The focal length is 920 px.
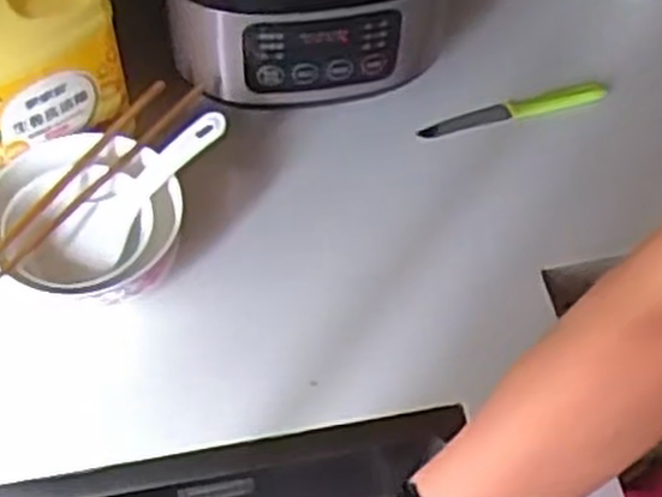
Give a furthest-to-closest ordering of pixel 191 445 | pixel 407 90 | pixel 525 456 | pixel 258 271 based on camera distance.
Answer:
pixel 407 90, pixel 258 271, pixel 191 445, pixel 525 456

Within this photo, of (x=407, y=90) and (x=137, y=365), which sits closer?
(x=137, y=365)

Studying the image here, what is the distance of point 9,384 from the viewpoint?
0.67 metres

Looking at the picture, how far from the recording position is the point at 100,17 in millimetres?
708

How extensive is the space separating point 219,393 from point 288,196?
0.20 metres

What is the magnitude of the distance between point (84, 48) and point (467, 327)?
15.07 inches

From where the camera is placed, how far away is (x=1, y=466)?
0.67m

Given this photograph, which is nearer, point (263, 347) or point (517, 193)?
point (263, 347)

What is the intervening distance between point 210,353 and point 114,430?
9.8 cm

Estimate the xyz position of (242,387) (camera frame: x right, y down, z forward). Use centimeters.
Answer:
(-7.0, 10.9, 71.8)

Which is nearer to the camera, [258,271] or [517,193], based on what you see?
[258,271]

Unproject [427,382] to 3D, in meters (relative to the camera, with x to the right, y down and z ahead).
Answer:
(0.078, 0.108, 0.741)

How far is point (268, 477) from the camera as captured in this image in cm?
71.1

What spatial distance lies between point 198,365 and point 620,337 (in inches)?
15.16

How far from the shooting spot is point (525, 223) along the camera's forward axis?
858 millimetres

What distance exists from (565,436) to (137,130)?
470 mm

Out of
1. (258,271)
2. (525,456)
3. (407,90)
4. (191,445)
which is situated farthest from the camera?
(407,90)

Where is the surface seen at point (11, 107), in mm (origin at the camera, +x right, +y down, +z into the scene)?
(-244, -107, 710)

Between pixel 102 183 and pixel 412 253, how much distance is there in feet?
0.91

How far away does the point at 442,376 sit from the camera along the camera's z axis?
748mm

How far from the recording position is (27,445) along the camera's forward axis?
0.67m

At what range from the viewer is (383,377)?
2.430 ft

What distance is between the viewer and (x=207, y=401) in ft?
2.31
